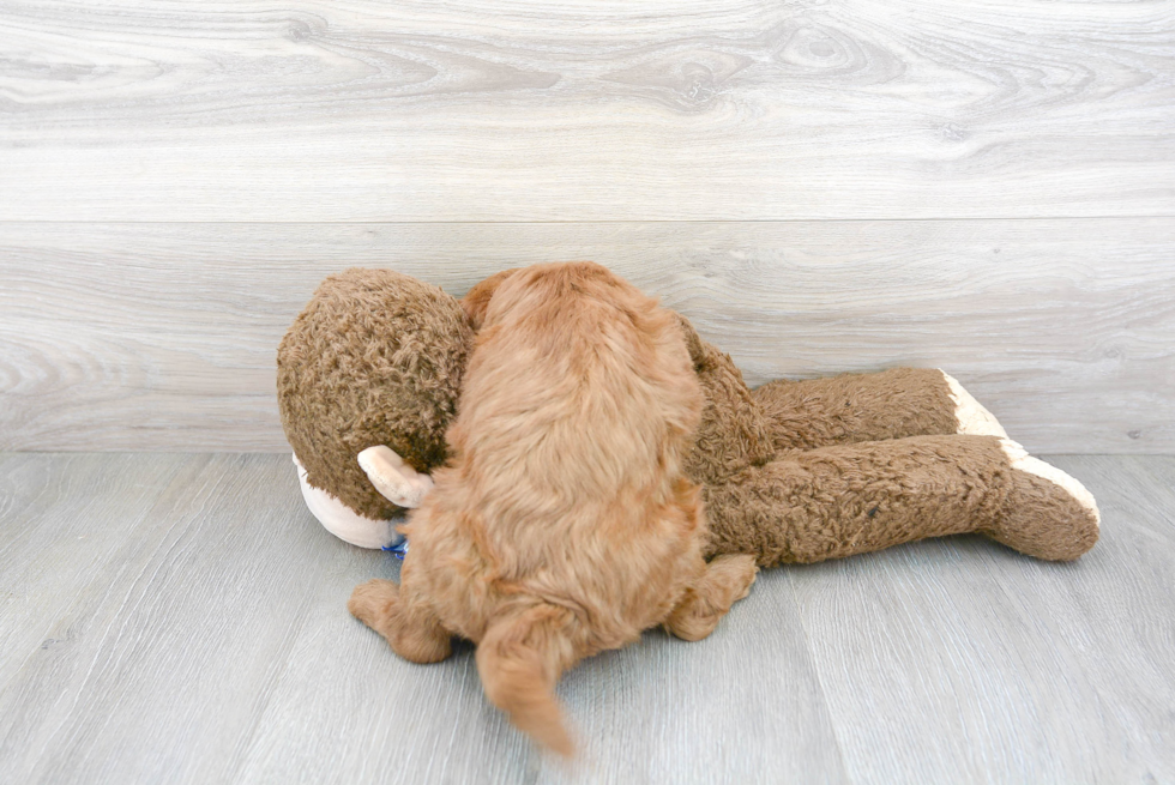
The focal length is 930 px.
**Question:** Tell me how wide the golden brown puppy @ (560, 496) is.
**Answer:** 215 millimetres.

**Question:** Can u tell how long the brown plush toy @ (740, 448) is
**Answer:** 657 millimetres.

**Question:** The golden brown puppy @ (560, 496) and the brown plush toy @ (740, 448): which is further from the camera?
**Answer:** The brown plush toy.

